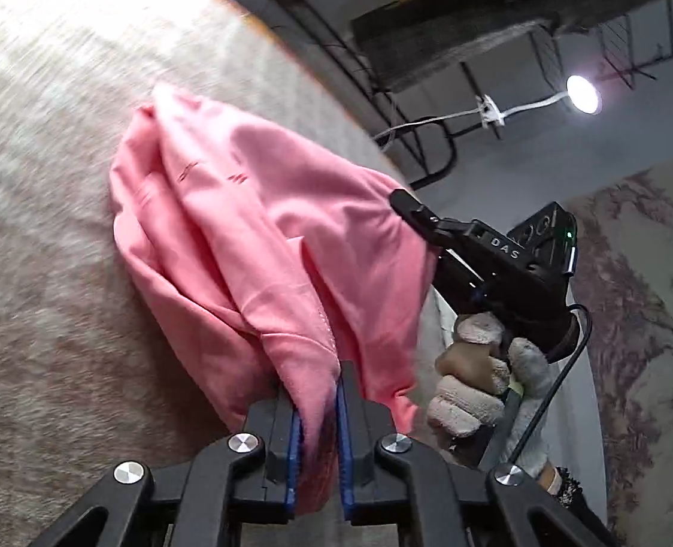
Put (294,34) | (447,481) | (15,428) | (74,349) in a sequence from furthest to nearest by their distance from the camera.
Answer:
(294,34) → (74,349) → (15,428) → (447,481)

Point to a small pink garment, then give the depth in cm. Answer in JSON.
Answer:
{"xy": [255, 235], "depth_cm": 12.6}

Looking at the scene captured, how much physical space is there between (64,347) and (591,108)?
3.802ft

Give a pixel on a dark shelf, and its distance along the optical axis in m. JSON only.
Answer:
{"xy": [494, 8], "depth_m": 0.596}

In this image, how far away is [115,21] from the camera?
7.30 inches

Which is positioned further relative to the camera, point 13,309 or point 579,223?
point 579,223

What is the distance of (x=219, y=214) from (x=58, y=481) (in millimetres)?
128

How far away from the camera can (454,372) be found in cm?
23.6

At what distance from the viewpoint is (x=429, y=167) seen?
1292mm

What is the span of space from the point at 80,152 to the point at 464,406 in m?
0.272

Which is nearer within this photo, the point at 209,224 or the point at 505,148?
the point at 209,224

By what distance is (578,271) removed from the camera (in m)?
1.106

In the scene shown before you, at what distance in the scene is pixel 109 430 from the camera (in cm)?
12.6

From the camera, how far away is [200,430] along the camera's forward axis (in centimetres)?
16.5

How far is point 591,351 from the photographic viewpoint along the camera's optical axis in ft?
3.303

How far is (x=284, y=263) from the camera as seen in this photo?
125 millimetres

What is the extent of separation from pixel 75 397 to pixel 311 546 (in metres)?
0.176

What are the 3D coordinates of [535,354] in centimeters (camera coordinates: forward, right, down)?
(20.4, 12.6, 5.0)

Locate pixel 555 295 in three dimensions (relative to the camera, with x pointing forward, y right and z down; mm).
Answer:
(202, 138, 13)

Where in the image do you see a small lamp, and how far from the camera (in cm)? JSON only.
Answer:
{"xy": [584, 94], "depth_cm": 74.7}
